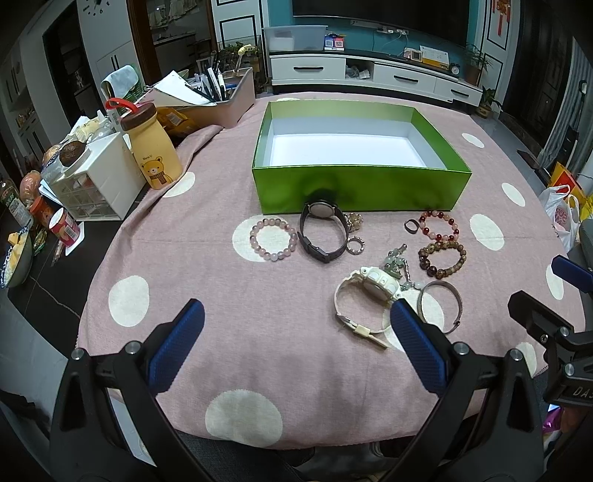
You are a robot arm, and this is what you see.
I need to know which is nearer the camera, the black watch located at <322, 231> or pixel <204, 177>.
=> The black watch located at <322, 231>.
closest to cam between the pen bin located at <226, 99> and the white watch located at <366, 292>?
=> The white watch.
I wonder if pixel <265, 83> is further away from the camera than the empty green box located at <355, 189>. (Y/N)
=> Y.
